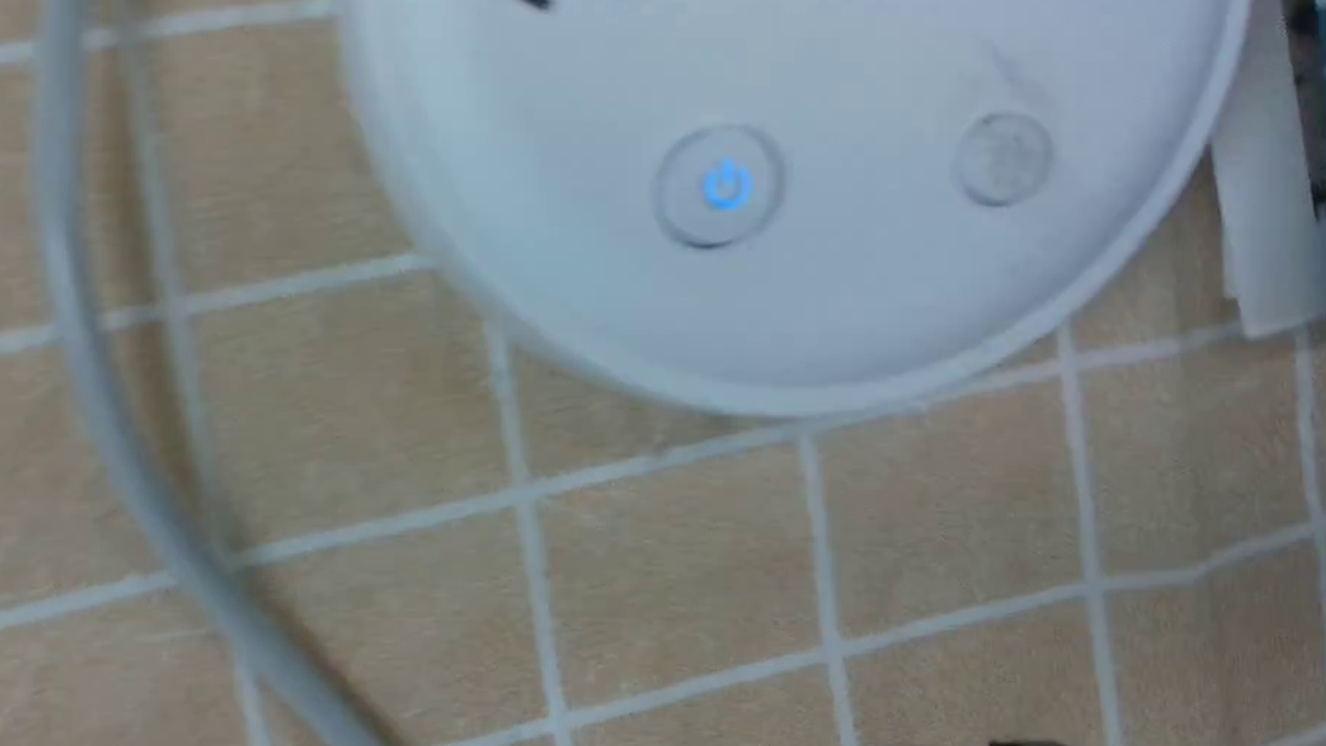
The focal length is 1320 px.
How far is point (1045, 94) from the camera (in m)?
0.211
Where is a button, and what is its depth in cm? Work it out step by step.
Position in the image: (722, 171)
Edges: (657, 206), (781, 165)
Span in pixels = √((781 - 657)² + (206 - 165)²) = 131 px
Real span ≈ 2.1 cm
Distance from the camera = focal length × real span / span in pixels = 1320 × 2.1 / 131 = 21.2 cm
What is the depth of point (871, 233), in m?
0.205
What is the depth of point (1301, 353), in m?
0.257
